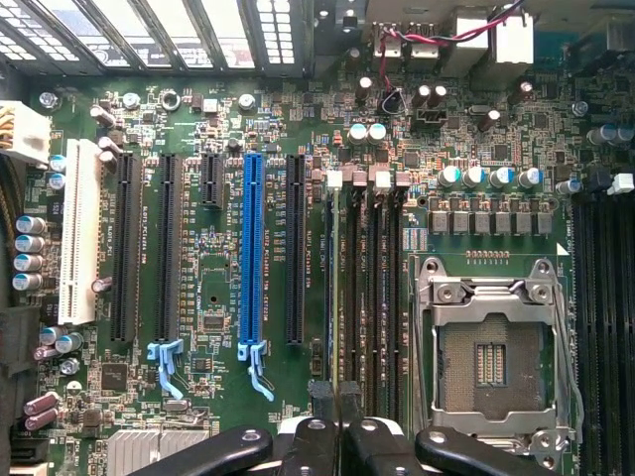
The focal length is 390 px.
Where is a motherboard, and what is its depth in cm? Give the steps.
Position in the image: (254, 240)
Opposite edges: (24, 267), (575, 275)
Apparent span = sqrt((575 - 24)^2 + (275 - 267)^2) = 551 px
Real span ≈ 26.9 cm
Depth = focal length * real span / apparent span = 390 * 26.9 / 551 = 19.0 cm
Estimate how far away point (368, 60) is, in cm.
19.6
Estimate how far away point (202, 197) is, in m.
0.185
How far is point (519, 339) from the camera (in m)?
0.189
